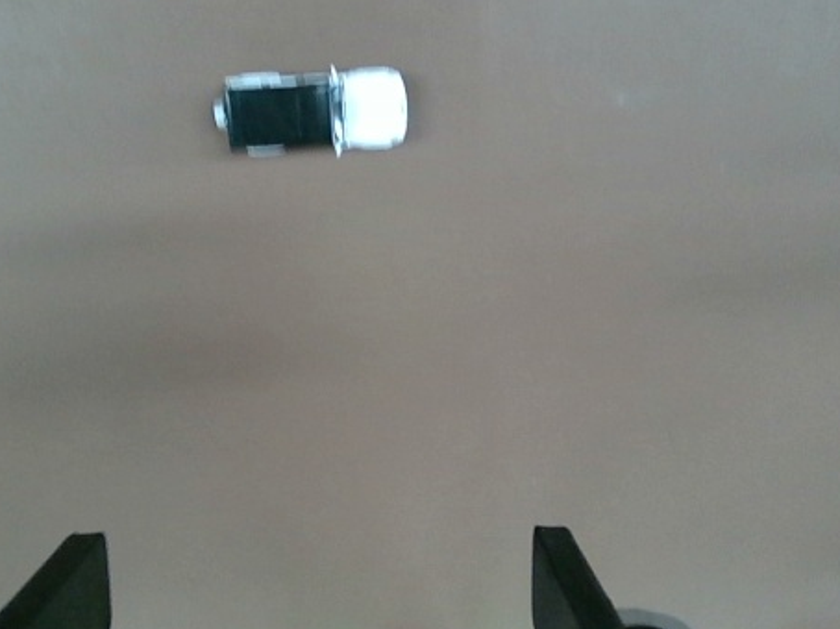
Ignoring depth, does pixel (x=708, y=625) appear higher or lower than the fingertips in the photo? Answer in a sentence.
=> In the photo, pixel (x=708, y=625) appears lower than the fingertips.
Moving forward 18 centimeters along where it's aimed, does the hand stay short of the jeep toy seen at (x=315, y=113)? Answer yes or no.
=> yes
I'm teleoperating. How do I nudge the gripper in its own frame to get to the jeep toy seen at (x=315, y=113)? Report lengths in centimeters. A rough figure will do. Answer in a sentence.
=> It's 3 centimeters to the left, 14 centimeters up and 35 centimeters forward in the gripper's frame.
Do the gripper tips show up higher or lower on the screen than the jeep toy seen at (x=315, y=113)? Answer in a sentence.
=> In the photo, the gripper tips appear lower than the jeep toy seen at (x=315, y=113).
